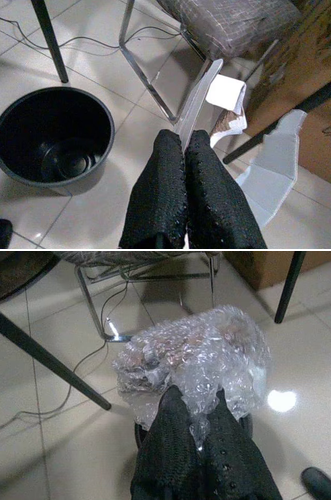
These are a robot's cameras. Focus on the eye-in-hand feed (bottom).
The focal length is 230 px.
Operator: Compute the depth of the bubble wrap at x=196, y=358 in camera coordinates.
[A] 6.8 inches [B] 2.2 inches [C] 1.3 inches [D] 3.9 inches
Robot: D
Operator: how far away is point x=132, y=260 from the camera in this shot
[A] 13.9 inches [B] 22.6 inches
Robot: B
Operator: Along the camera's optical axis, how much farther is point x=283, y=437 than point x=187, y=402?
[A] 40.4 inches [B] 22.6 inches [C] 12.7 inches
Robot: B
Operator: Guess how far point x=25, y=408 is from the lens.
[A] 34.1 inches [B] 17.8 inches
Robot: A
Operator: How far apart, point to point, are the bubble wrap at x=196, y=358 and point x=135, y=446?
[A] 56.1 inches [B] 26.8 inches [C] 117.7 inches [D] 246.6 inches
Robot: B
